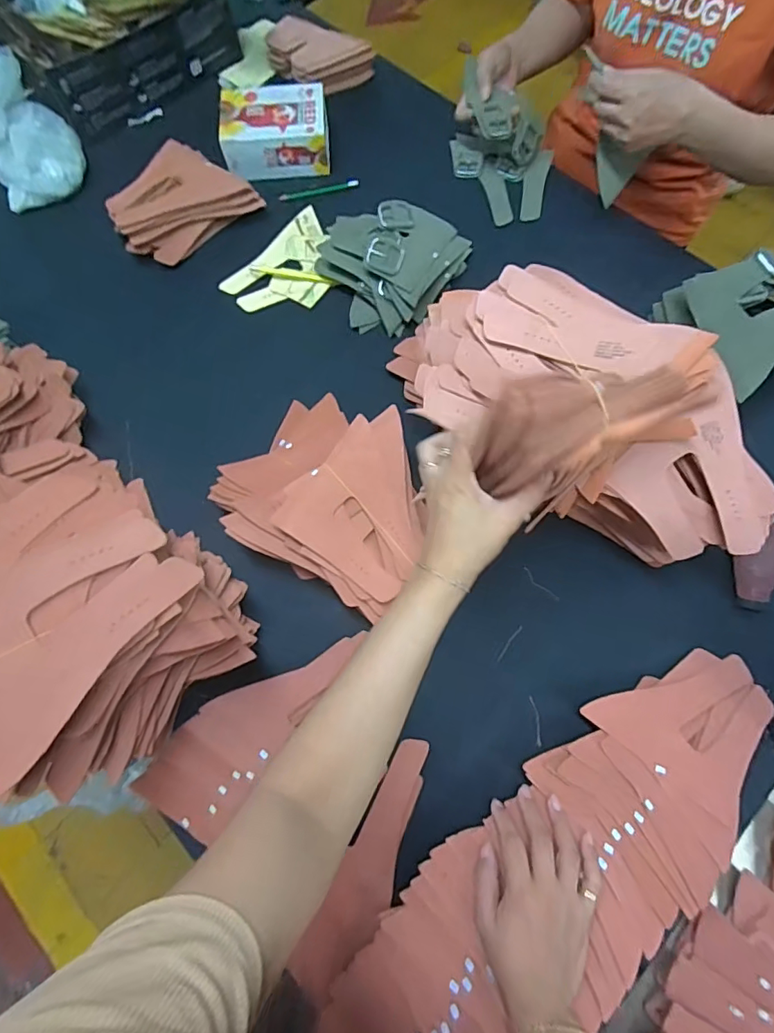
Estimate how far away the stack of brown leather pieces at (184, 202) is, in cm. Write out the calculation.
Edges: (132, 254), (220, 166)
Physical size ≈ 18.7 cm
Size in the image = sqrt((220 - 132)^2 + (254 - 166)^2) = 124 px
Focal length ≈ 500 px
Distance = focal length * physical size / size in the image = 500 * 18.7 / 124 = 75.4 cm
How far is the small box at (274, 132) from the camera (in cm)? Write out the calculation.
Edges: (218, 132), (328, 132)
Physical size ≈ 17.2 cm
Size in the image = 328 - 218 = 110 px
Distance = focal length * physical size / size in the image = 500 * 17.2 / 110 = 78.2 cm
